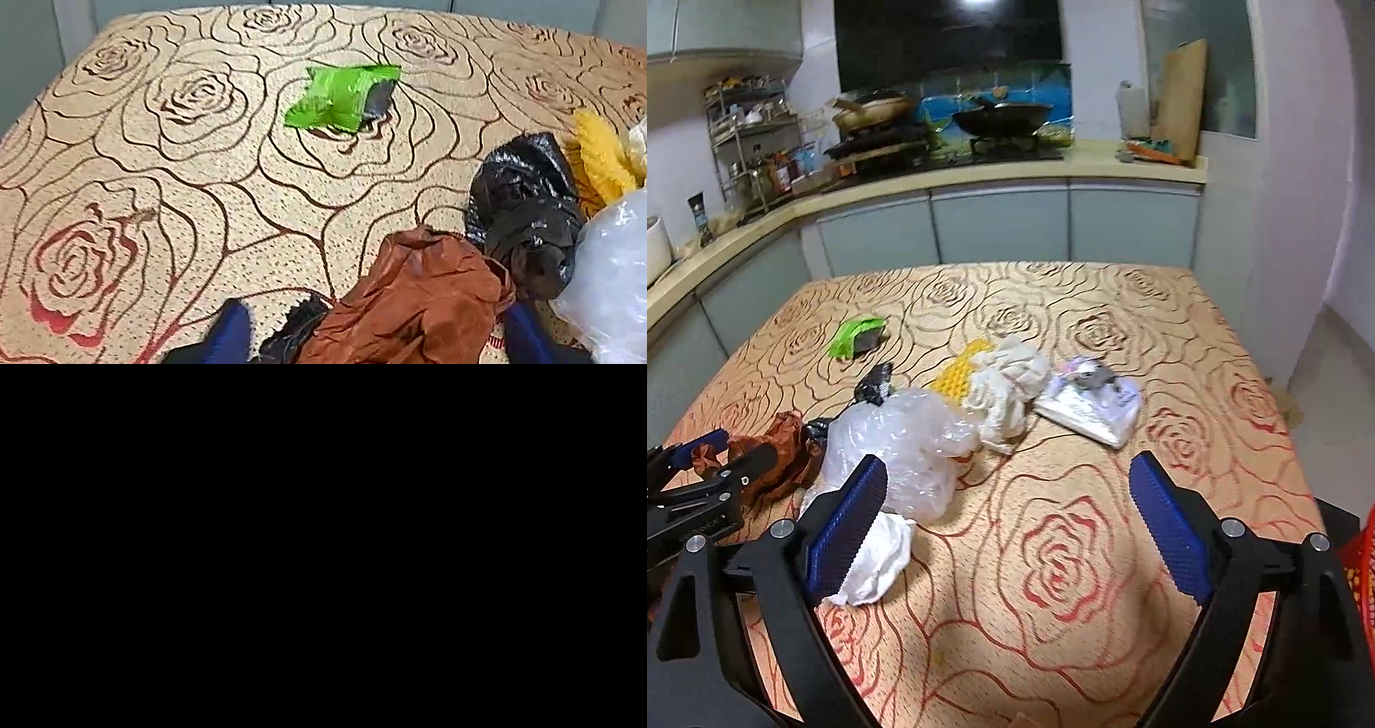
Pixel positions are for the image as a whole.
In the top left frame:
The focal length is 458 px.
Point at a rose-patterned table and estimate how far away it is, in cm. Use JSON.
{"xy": [116, 161], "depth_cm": 22.6}
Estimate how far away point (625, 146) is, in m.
0.227
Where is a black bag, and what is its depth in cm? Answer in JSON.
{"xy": [527, 213], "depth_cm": 16.9}
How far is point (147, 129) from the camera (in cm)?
24.9
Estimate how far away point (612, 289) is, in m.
0.132
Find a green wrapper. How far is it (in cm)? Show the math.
Location: (345, 98)
Opposite edges: (297, 99), (391, 99)
Size in the image = 391 − 297 = 94 px
Physical size ≈ 5.7 cm
Distance = focal length × physical size ÷ size in the image = 458 × 5.7 ÷ 94 = 27.8 cm
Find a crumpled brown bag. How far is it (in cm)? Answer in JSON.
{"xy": [390, 361], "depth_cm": 10.2}
